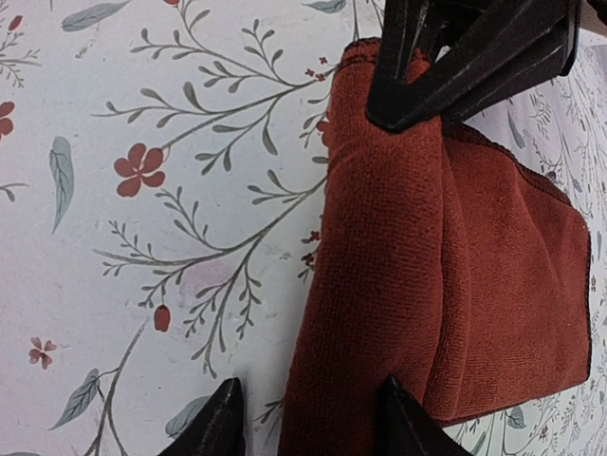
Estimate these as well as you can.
**I'm trying to figure out if the spot at (348, 28) or the spot at (69, 229) is closer to the camera. Which?**
the spot at (69, 229)

**Which one is less deep in the scene, the spot at (69, 224) or the spot at (469, 148)?**
the spot at (69, 224)

**I want to know how far the spot at (69, 229) is from the spot at (577, 137).**
38.7 cm

**The spot at (292, 228) from the spot at (69, 224), distance?**
7.6 cm

**Let me know the depth of the spot at (577, 137).**
23.4 cm

**Find out if the spot at (292, 228) is farther than 7 cm from the camera
Answer yes or no.**
yes

**What depth would a depth sensor at the camera report for the spot at (71, 45)?**
8.7 cm

**Between the spot at (469, 148) and the spot at (71, 45), how far is it?**
17.7 cm

